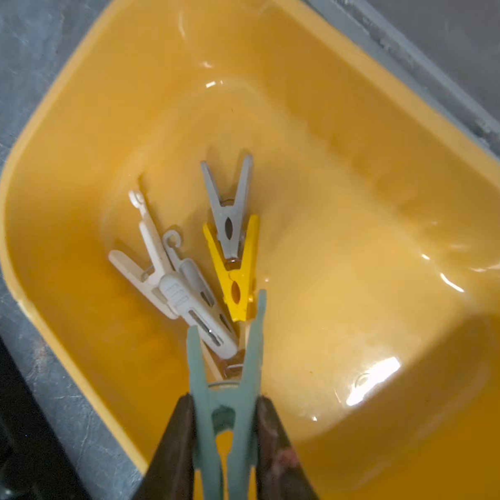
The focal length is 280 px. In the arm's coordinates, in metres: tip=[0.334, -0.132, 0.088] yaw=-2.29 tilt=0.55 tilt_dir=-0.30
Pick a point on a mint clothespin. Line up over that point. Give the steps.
Mint clothespin: at (248, 396)
Where the gripper would land: (232, 410)
Error right in the picture ≈ 0.005 m
Error up in the picture ≈ 0.005 m
Picture right, in the arm's axes = (cos(yaw), sin(yaw)) = (cos(-2.29), sin(-2.29)) = (-0.659, -0.752)
Picture up, in the arm's axes = (-sin(yaw), cos(yaw)) = (0.752, -0.659)
Move = error right × picture right + error up × picture up = 0.005 × (-0.659, -0.752) + 0.005 × (0.752, -0.659) = (0.000, -0.007) m
Target = tip + move = (0.334, -0.132) + (0.000, -0.007) = (0.334, -0.139) m
Length of the move = √(0.000² + (-0.007)²) = 0.007 m
Lined up to begin with (within 0.02 m)? 0.007 < 0.02, so yes
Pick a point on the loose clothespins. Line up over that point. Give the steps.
Loose clothespins: at (231, 259)
Where the gripper would land: (232, 410)
Error right in the picture ≈ -0.016 m
Error up in the picture ≈ 0.047 m
Picture right, in the arm's axes = (cos(yaw), sin(yaw)) = (cos(-2.29), sin(-2.29)) = (-0.659, -0.752)
Picture up, in the arm's axes = (-sin(yaw), cos(yaw)) = (0.752, -0.659)
Move = error right × picture right + error up × picture up = -0.016 × (-0.659, -0.752) + 0.047 × (0.752, -0.659) = (0.046, -0.019) m
Target = tip + move = (0.334, -0.132) + (0.046, -0.019) = (0.380, -0.151) m
Length of the move = √(0.046² + (-0.019)²) = 0.050 m
Lined up to begin with (within 0.02 m)? 0.050 ≥ 0.02, so no
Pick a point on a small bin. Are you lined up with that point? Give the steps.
Small bin: at (30, 181)
Where the gripper would land: (232, 410)
Error right in the picture ≈ -0.109 m
Error up in the picture ≈ 0.083 m
Picture right, in the arm's axes = (cos(yaw), sin(yaw)) = (cos(-2.29), sin(-2.29)) = (-0.659, -0.752)
Picture up, in the arm's axes = (-sin(yaw), cos(yaw)) = (0.752, -0.659)
Move = error right × picture right + error up × picture up = -0.109 × (-0.659, -0.752) + 0.083 × (0.752, -0.659) = (0.134, 0.027) m
Target = tip + move = (0.334, -0.132) + (0.134, 0.027) = (0.468, -0.105) m
Length of the move = √(0.134² + 0.027²) = 0.137 m
Lined up (within 0.02 m)? 0.137 ≥ 0.02, so no
